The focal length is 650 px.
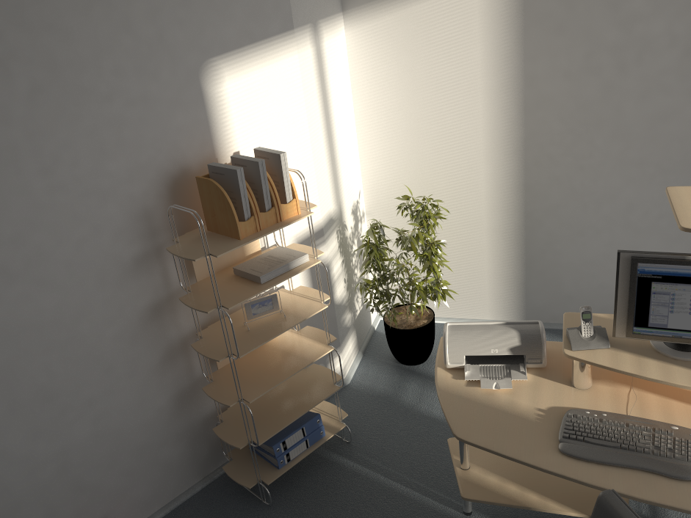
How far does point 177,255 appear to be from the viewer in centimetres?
275

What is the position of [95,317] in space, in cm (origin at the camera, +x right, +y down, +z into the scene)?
(-108, 25, 282)

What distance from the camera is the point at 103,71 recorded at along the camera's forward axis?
2610 millimetres

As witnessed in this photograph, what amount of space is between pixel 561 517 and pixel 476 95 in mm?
2364

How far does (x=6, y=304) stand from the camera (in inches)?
99.9

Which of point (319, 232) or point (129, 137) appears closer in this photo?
point (129, 137)

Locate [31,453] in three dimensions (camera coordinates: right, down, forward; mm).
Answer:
(-1320, 818, 2741)

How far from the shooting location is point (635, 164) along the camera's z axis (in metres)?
3.81

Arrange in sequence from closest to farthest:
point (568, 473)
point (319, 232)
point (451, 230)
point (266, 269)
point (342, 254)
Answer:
1. point (568, 473)
2. point (266, 269)
3. point (319, 232)
4. point (342, 254)
5. point (451, 230)

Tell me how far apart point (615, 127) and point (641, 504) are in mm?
2041

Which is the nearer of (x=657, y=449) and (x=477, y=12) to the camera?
(x=657, y=449)

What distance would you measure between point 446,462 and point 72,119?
2.41 m

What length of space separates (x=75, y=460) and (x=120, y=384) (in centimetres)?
37

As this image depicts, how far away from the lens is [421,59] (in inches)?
154

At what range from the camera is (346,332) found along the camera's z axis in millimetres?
4138

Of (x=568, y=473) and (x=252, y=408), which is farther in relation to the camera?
(x=252, y=408)

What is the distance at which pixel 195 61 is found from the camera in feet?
9.49

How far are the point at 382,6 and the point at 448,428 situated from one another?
8.09ft

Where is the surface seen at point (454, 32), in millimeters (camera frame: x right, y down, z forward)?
(637, -1320, 3785)

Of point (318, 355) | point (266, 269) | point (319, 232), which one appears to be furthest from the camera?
point (319, 232)

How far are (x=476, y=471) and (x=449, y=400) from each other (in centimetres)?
47

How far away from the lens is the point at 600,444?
232 cm

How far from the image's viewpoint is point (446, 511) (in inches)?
122
